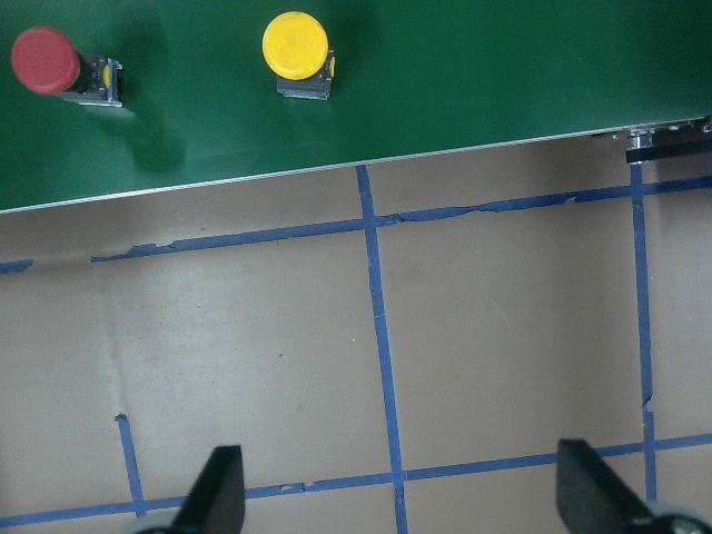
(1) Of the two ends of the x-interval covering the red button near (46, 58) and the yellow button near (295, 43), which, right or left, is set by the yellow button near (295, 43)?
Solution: Right.
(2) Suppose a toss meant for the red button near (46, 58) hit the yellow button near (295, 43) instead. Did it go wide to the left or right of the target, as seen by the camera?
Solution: Right.
